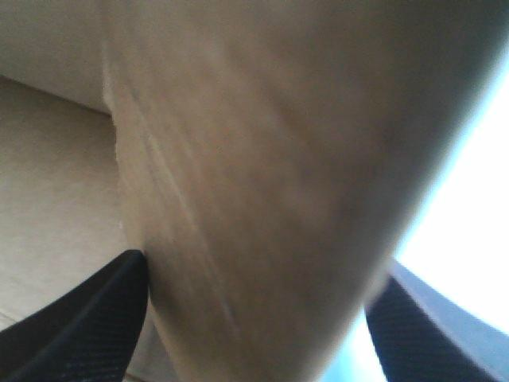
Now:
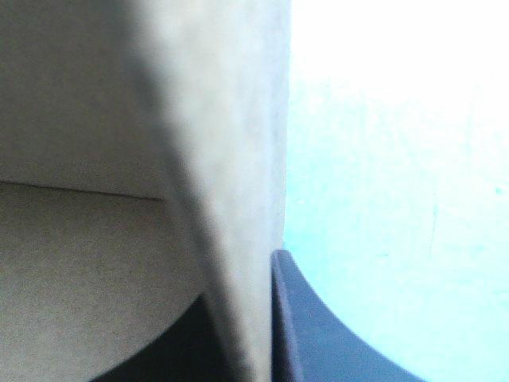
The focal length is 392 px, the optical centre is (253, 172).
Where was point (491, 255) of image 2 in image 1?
out of view
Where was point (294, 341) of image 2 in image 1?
moved
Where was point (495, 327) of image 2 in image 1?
out of view
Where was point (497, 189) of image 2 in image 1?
out of view
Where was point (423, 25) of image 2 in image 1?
out of view
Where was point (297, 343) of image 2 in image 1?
moved
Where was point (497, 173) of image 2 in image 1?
out of view
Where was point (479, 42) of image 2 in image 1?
out of view
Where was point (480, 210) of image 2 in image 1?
out of view
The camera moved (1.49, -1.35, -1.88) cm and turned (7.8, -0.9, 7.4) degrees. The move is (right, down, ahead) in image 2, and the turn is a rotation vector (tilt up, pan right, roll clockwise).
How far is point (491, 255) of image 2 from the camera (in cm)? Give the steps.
Match in image 1: out of view, so can't triangulate
Depth ≈ 19.0 cm
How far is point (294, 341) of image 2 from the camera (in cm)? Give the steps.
Match in image 1: it moved, so can't triangulate
Depth ≈ 7.2 cm
